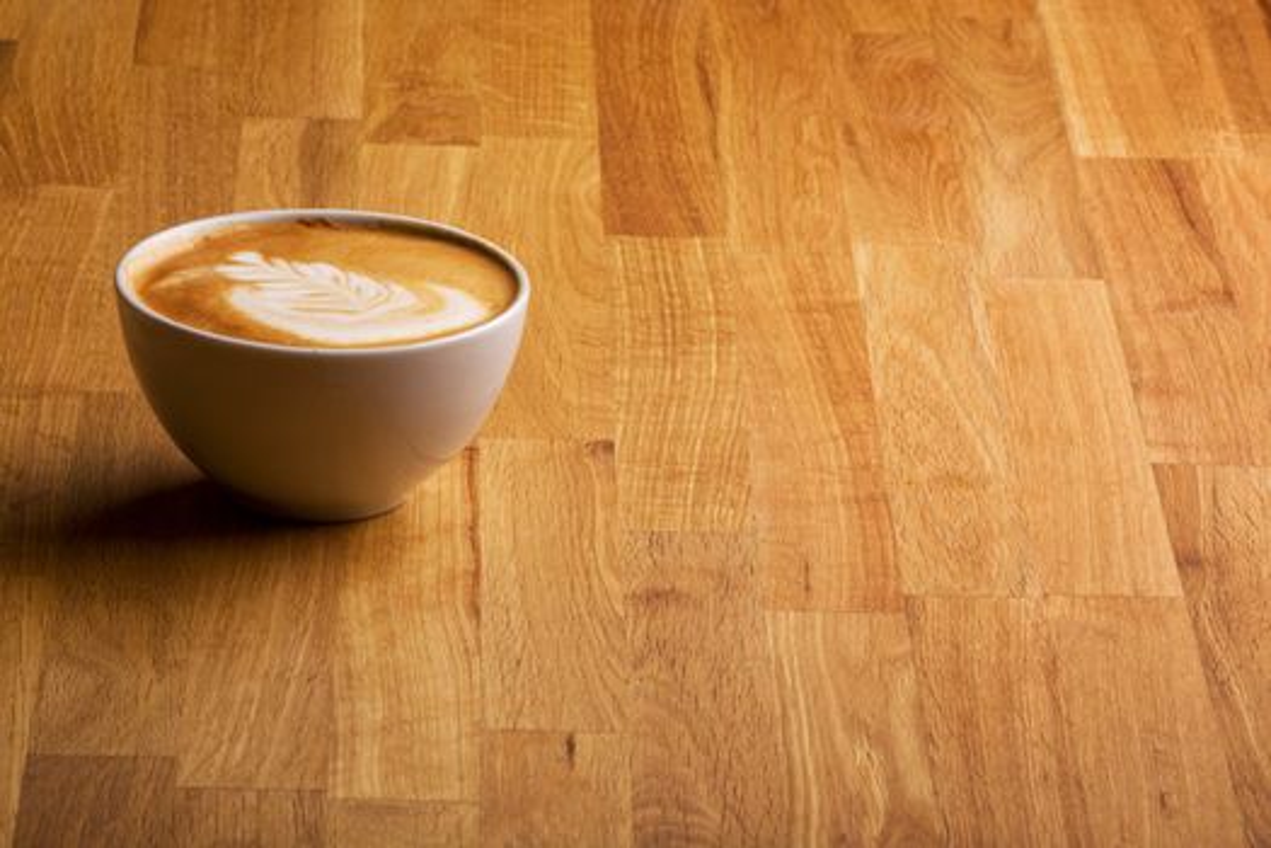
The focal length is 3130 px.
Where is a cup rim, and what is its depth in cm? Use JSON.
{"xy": [337, 216], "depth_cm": 91.1}
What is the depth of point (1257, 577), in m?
0.945
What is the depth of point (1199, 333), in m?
1.055
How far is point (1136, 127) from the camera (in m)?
1.176
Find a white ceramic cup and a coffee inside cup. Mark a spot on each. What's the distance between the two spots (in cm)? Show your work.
White ceramic cup: pixel (318, 393), depth ≈ 85.2 cm
Coffee inside cup: pixel (325, 282), depth ≈ 88.3 cm
Gap across the image ≈ 3.2 cm
Depth gap = 88.3 - 85.2 = 3.1 cm
Distance = sqrt(gap across the image^2 + depth gap^2) = sqrt(3.2^2 + 3.1^2) = 4.5 cm
